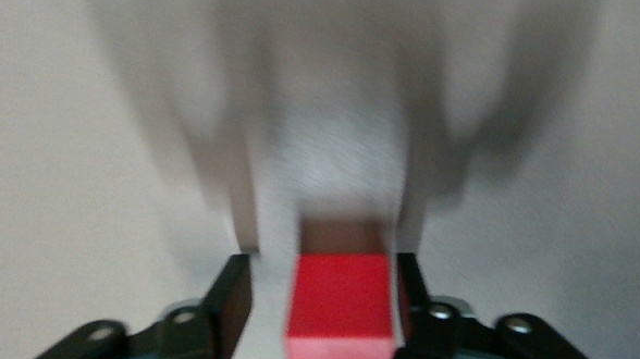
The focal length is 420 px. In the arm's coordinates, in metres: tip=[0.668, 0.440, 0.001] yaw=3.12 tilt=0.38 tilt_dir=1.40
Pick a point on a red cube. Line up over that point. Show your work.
Red cube: at (340, 297)
Where the gripper would land: (323, 272)
Gap right in the picture ≈ 0.009 m
Gap up in the picture ≈ 0.012 m, ignoring height (the point only appears below the landing spot because of the viewpoint)
Picture right, in the arm's axes = (cos(yaw), sin(yaw)) = (cos(3.12), sin(3.12)) = (-1.000, 0.022)
Picture up, in the arm's axes = (-sin(yaw), cos(yaw)) = (-0.022, -1.000)
Move = gap right * picture right + gap up * picture up = 0.009 * (-1.000, 0.022) + 0.012 * (-0.022, -1.000) = (-0.009, -0.012) m
Target = tip + move = (0.668, 0.440) + (-0.009, -0.012) = (0.659, 0.428) m
Distance to move = sqrt((-0.009)^2 + (-0.012)^2) = 0.015 m
Lined up already (within 0.02 m)? 0.015 < 0.02, so yes
